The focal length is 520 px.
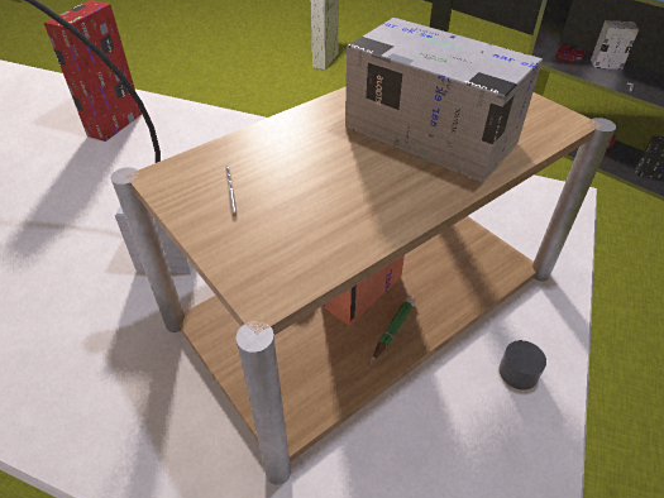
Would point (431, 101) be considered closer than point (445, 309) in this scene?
Yes

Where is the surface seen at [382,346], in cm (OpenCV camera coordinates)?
(4.9, 9.4, 50.9)

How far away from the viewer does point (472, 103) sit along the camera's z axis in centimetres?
36.5

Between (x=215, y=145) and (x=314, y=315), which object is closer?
(x=215, y=145)

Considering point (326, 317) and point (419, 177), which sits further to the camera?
point (326, 317)

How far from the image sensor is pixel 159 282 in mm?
486

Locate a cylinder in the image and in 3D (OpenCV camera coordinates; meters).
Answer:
(522, 364), at (0.175, 0.106, 0.487)

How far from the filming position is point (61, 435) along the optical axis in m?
0.466

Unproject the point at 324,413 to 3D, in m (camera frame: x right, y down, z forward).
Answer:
(-0.007, 0.146, 0.470)

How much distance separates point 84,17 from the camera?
2.221 ft

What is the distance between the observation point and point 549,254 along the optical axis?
563mm

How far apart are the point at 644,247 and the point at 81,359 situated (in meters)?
1.745

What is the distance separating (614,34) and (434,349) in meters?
1.772

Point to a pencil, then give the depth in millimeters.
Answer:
[393,326], 524 millimeters

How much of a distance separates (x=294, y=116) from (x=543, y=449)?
1.189 ft

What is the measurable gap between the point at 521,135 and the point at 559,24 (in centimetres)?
184.0

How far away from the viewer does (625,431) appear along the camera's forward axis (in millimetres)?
1290

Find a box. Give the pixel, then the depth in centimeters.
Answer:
(90, 73), 71.4 centimeters

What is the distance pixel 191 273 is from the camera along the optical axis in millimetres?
599

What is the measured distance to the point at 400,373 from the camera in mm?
499
